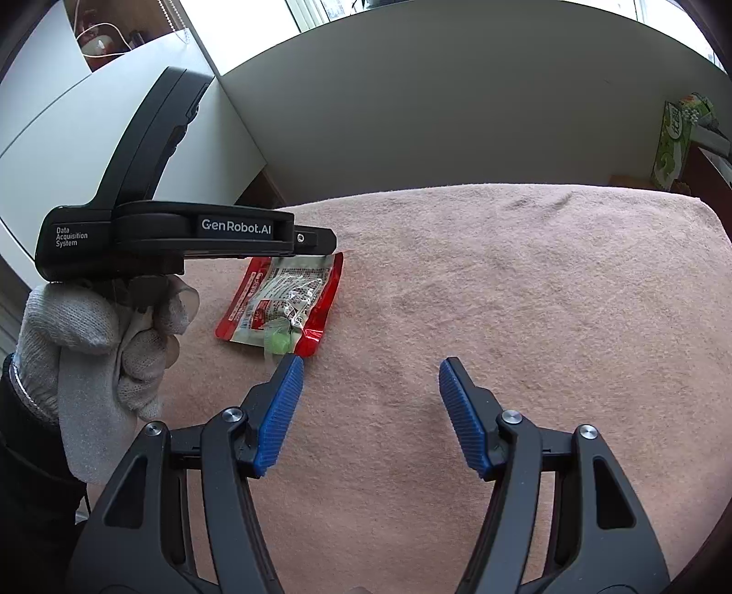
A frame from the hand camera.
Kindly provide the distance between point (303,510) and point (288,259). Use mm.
Approximately 165 millimetres

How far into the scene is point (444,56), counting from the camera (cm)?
Approximately 40.9 centimetres

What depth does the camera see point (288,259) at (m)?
Approximately 0.201 metres

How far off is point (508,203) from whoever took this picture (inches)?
Approximately 7.1 inches

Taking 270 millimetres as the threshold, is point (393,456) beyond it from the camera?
No

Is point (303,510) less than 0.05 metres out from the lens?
No

